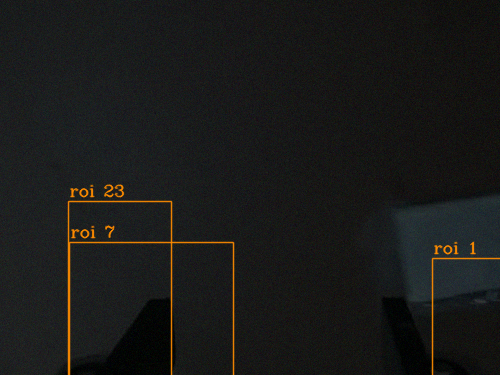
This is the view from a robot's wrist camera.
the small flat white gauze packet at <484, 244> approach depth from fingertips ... 13.4 cm
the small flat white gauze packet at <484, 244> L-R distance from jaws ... right by 10.9 cm
